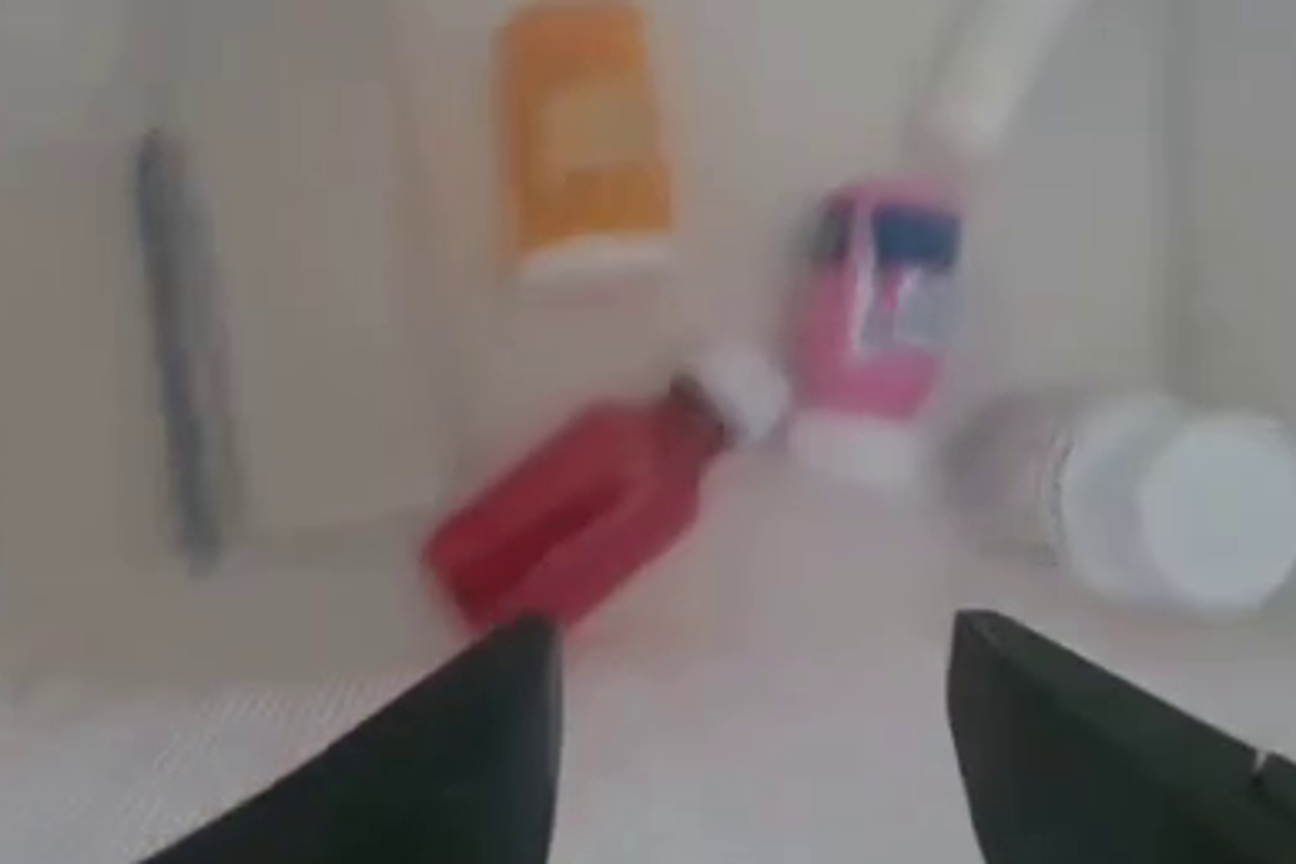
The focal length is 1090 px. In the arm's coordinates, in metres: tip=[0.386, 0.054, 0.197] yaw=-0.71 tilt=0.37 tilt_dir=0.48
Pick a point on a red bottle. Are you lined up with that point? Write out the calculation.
Red bottle: at (584, 497)
Spot straight below the gripper: (589, 526)
Gap right in the image ≈ -0.001 m
Gap up in the image ≈ 0.007 m
Image right, in the arm's axes = (cos(yaw), sin(yaw)) = (cos(-0.71), sin(-0.71)) = (0.758, -0.652)
Image up, in the arm's axes = (-sin(yaw), cos(yaw)) = (0.652, 0.758)
Move = gap right × image right + gap up × image up = -0.001 × (0.758, -0.652) + 0.007 × (0.652, 0.758) = (0.004, 0.006) m
New position = tip + move = (0.386, 0.054) + (0.004, 0.006) = (0.390, 0.060) m
Distance to move = √(0.004² + 0.006²) = 0.007 m
Lined up (within 0.02 m)? 0.007 < 0.02, so yes
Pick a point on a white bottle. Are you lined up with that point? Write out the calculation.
White bottle: at (1187, 504)
Spot straight below the gripper: (589, 526)
Gap right in the image ≈ 0.132 m
Gap up in the image ≈ 0.008 m
Image right, in the arm's axes = (cos(yaw), sin(yaw)) = (cos(-0.71), sin(-0.71)) = (0.758, -0.652)
Image up, in the arm's axes = (-sin(yaw), cos(yaw)) = (0.652, 0.758)
Move = gap right × image right + gap up × image up = 0.132 × (0.758, -0.652) + 0.008 × (0.652, 0.758) = (0.105, -0.080) m
New position = tip + move = (0.386, 0.054) + (0.105, -0.080) = (0.491, -0.026) m
Distance to move = √(0.105² + (-0.080)²) = 0.132 m
Lined up (within 0.02 m)? 0.132 ≥ 0.02, so no
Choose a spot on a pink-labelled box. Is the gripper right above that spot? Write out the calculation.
Pink-labelled box: at (869, 303)
Spot straight below the gripper: (589, 526)
Gap right in the image ≈ 0.073 m
Gap up in the image ≈ 0.059 m
Image right, in the arm's axes = (cos(yaw), sin(yaw)) = (cos(-0.71), sin(-0.71)) = (0.758, -0.652)
Image up, in the arm's axes = (-sin(yaw), cos(yaw)) = (0.652, 0.758)
Move = gap right × image right + gap up × image up = 0.073 × (0.758, -0.652) + 0.059 × (0.652, 0.758) = (0.094, -0.003) m
New position = tip + move = (0.386, 0.054) + (0.094, -0.003) = (0.480, 0.051) m
Distance to move = √(0.094² + (-0.003)²) = 0.094 m
Lined up (within 0.02 m)? 0.094 ≥ 0.02, so no
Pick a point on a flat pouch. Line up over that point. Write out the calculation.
Flat pouch: at (182, 303)
Spot straight below the gripper: (589, 526)
Gap right in the image ≈ -0.106 m
Gap up in the image ≈ 0.057 m
Image right, in the arm's axes = (cos(yaw), sin(yaw)) = (cos(-0.71), sin(-0.71)) = (0.758, -0.652)
Image up, in the arm's axes = (-sin(yaw), cos(yaw)) = (0.652, 0.758)
Move = gap right × image right + gap up × image up = -0.106 × (0.758, -0.652) + 0.057 × (0.652, 0.758) = (-0.043, 0.112) m
New position = tip + move = (0.386, 0.054) + (-0.043, 0.112) = (0.343, 0.166) m
Distance to move = √((-0.043)² + 0.112²) = 0.120 m
Lined up to begin with (within 0.02 m)? 0.120 ≥ 0.02, so no
